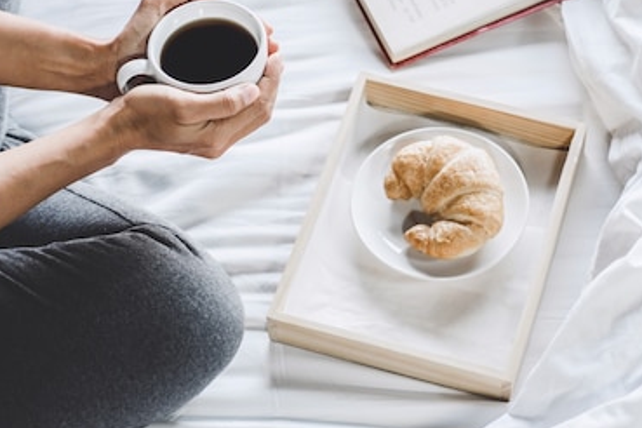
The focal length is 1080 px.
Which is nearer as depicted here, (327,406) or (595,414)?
(595,414)

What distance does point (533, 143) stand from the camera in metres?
1.07

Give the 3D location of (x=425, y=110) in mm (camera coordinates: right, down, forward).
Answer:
(105, -104, 1081)

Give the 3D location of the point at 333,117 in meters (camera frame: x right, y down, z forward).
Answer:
(0.01, -0.10, 1.10)

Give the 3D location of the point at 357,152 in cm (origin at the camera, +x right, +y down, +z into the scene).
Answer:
(4, -6, 109)

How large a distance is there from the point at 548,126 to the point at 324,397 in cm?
34

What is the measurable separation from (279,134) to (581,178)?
0.30m

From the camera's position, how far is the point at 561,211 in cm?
99

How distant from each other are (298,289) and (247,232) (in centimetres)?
8

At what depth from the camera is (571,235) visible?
3.32ft

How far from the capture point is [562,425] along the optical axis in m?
0.80

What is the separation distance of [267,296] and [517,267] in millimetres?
234

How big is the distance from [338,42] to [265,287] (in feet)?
0.98

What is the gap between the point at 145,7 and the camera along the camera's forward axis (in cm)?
92

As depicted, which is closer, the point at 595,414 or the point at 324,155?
the point at 595,414

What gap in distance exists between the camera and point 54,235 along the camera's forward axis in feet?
2.98

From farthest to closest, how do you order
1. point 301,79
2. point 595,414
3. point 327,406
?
point 301,79
point 327,406
point 595,414

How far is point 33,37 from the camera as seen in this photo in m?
0.95

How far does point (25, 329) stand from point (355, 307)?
1.01 feet

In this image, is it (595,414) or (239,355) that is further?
(239,355)

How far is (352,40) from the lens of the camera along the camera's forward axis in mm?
1150

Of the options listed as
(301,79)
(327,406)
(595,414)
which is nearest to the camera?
(595,414)

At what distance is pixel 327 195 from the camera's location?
3.42ft
